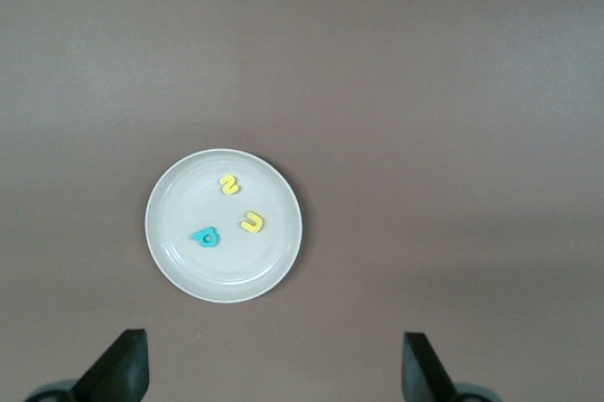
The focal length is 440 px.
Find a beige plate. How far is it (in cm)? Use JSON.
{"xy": [226, 274], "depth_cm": 57.1}
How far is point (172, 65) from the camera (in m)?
0.546
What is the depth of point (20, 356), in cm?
60.0
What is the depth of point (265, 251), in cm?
56.6
